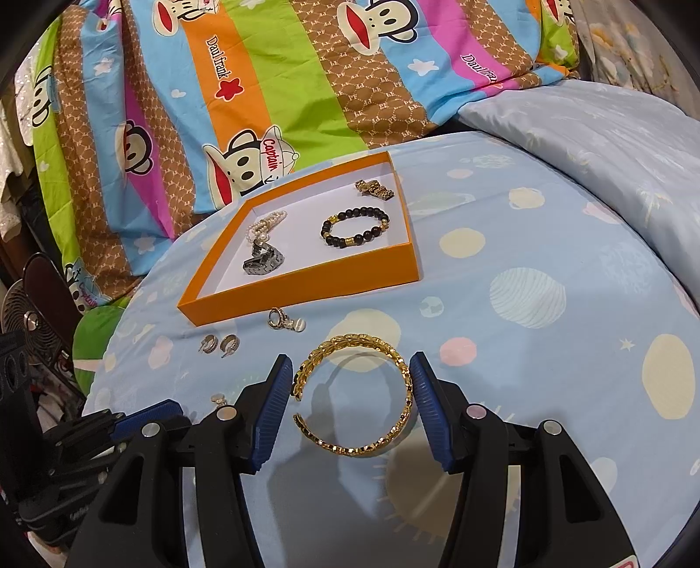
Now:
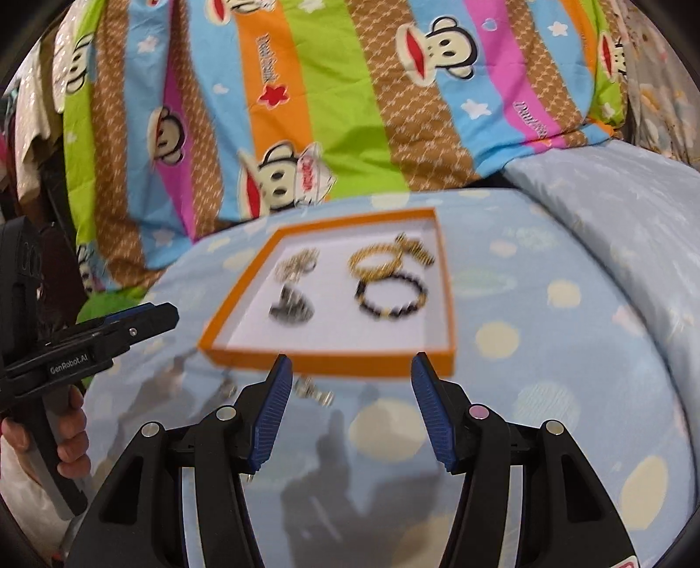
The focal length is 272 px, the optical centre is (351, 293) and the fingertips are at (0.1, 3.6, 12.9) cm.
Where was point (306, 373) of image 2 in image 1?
[278, 306]
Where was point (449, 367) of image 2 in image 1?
[414, 267]
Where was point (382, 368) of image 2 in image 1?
[351, 280]
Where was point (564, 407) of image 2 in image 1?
[546, 289]
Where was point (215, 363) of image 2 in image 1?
[197, 324]
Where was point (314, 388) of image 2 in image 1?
[285, 317]
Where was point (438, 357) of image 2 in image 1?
[400, 250]
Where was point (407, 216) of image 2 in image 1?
[364, 164]
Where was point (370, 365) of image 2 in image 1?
[338, 279]
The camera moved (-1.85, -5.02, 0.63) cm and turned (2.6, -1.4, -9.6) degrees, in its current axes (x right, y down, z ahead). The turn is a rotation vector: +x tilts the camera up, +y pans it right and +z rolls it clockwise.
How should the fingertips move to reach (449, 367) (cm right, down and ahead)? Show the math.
Match in image 1: (414, 267)
Lens distortion: too large to triangulate
Depth ≈ 16.2 cm
Right of the camera ≈ 6.3 cm
Down from the camera ≈ 4.7 cm
Offset = (right, down, depth) − fingertips = (6.3, 4.7, 16.2) − (0.1, 3.6, 12.9) = (6.2, 1.1, 3.3) cm
Between the fingers? no
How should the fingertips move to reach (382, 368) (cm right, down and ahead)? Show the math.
Match in image 1: (351, 280)
Lens distortion: small
Without the rotation = (351, 280) rotated by (-2.6, 1.4, 9.6) degrees = (359, 293)
Parallax in y = 293 − 368 = -75 px
Pixels from centre = 293 − 293 = 0 px
Depth = (focal length × move down − pixels from centre × move ahead) / parallax = (272 × (-5.02) − 0 × 0.63) / (-75) = (-1365.44 − 0) / (-75) = -1365.44 / (-75) = 18.2 cm
Right of the camera ≈ 2.1 cm
Down from the camera ≈ 5.2 cm
Offset = (right, down, depth) − fingertips = (2.1, 5.2, 18.2) − (0.1, 3.6, 12.9) = (2.0, 1.6, 5.3) cm
Between the fingers? no
